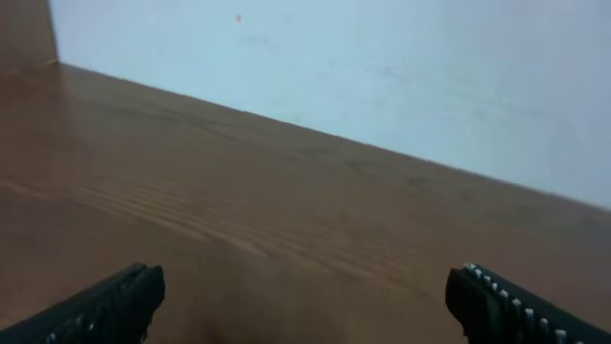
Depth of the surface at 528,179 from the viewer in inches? 24.3 inches
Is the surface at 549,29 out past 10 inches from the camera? yes
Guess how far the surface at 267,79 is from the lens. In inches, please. 22.9 inches
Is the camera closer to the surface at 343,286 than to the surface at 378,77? yes
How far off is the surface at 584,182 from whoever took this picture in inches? 23.9 inches
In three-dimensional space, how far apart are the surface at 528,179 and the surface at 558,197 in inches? 3.3 inches
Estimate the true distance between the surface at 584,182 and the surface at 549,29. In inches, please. 12.5 inches
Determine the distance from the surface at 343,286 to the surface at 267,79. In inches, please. 16.2 inches
